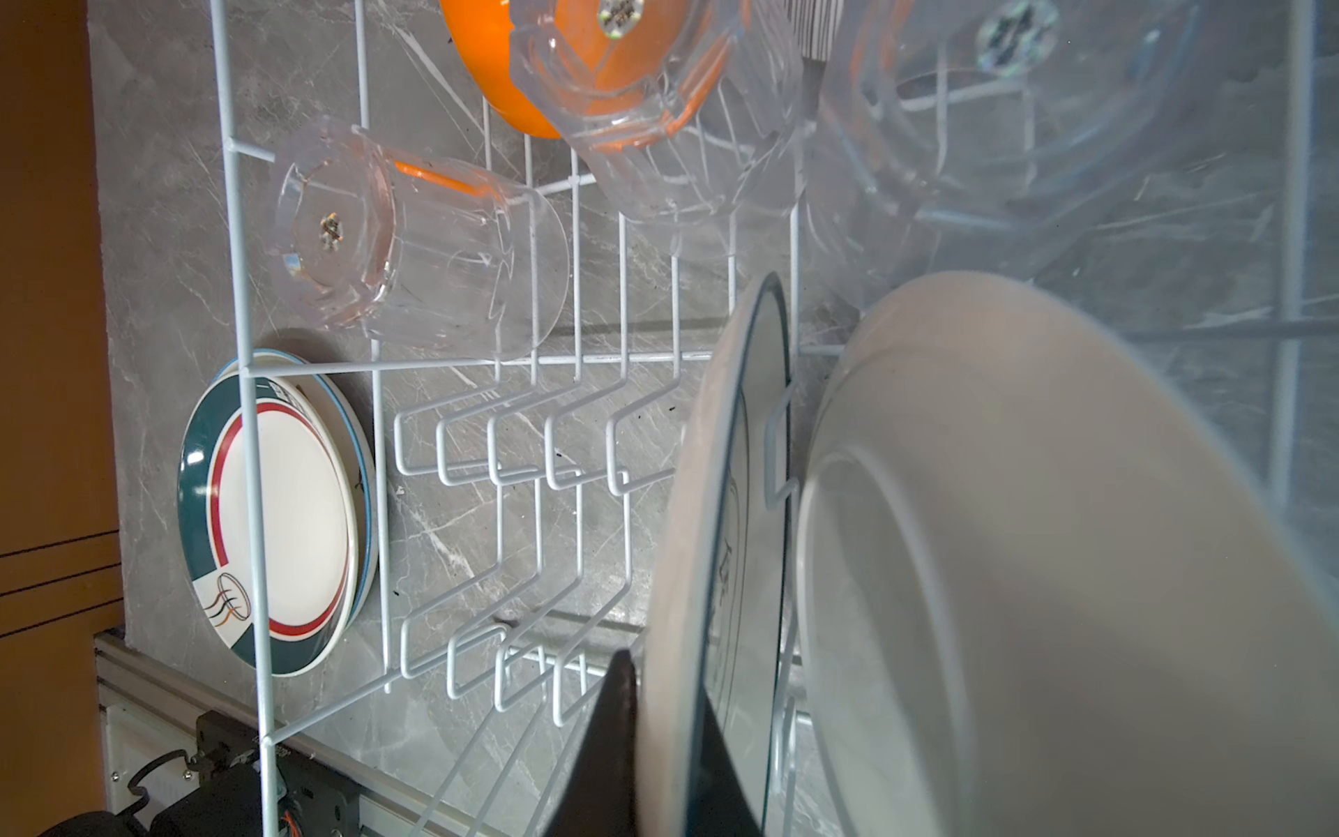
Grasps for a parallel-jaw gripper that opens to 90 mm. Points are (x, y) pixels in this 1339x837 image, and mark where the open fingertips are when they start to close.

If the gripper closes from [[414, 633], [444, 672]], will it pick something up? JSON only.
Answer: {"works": true}

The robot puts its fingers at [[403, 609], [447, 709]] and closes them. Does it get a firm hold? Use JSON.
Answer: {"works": true}

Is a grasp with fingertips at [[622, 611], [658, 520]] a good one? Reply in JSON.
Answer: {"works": false, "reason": "misses"}

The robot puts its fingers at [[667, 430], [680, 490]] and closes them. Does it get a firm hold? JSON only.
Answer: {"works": false, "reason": "misses"}

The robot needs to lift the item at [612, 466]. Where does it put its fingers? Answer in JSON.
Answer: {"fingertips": [[587, 444], [602, 499]]}

